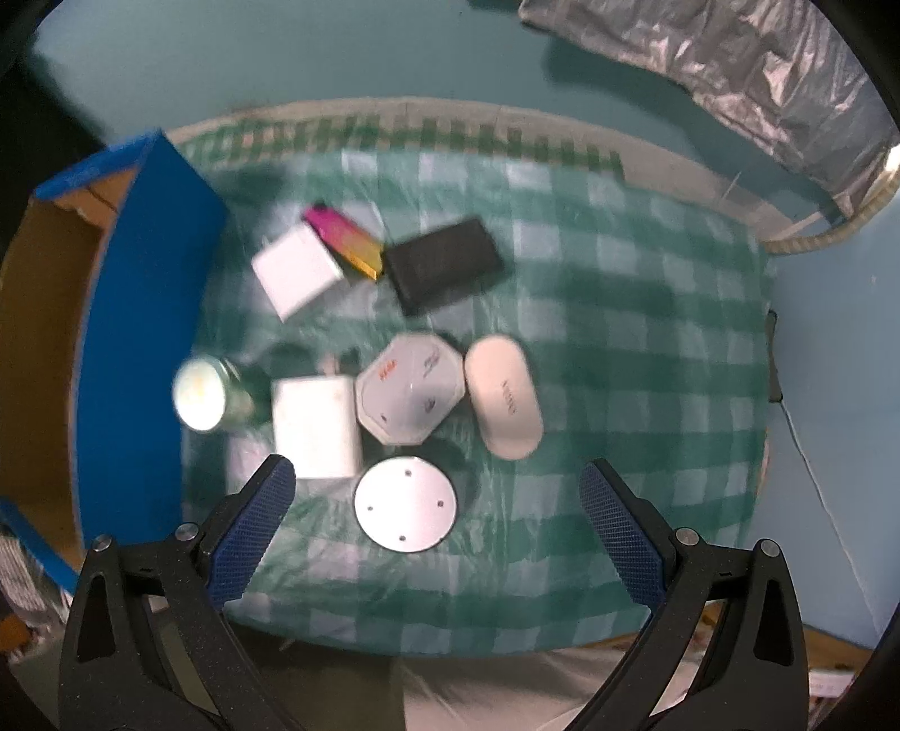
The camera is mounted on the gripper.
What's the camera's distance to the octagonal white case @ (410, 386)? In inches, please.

Maybe 7.7 in.

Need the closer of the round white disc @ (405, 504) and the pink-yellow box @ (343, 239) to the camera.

Should be the round white disc.

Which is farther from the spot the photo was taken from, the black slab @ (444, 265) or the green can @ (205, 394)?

The black slab is further.

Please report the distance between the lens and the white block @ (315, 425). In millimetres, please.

Looks like 183 mm.

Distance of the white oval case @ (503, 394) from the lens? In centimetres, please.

That's 19.1 cm.

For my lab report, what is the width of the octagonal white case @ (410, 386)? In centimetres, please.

6.8 cm

